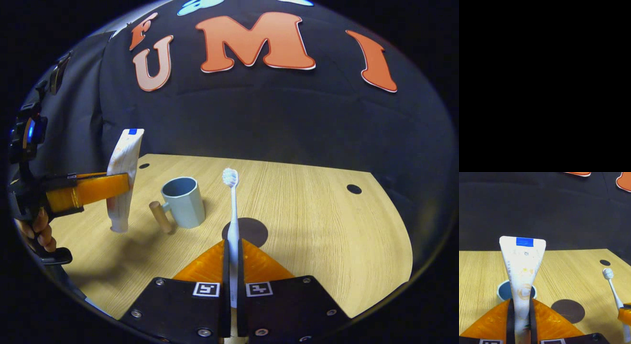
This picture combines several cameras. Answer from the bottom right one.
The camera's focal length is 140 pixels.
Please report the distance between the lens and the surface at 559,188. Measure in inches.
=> about 19.2 inches
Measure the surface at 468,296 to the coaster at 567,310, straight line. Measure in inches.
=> about 11.3 inches
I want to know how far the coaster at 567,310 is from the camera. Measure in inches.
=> about 14.7 inches
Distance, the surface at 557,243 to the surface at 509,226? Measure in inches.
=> about 9.8 inches
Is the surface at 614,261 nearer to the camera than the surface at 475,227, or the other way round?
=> the surface at 475,227
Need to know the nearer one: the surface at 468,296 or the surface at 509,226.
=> the surface at 468,296
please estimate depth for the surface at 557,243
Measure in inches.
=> about 26.1 inches
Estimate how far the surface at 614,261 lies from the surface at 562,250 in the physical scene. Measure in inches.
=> about 12.1 inches
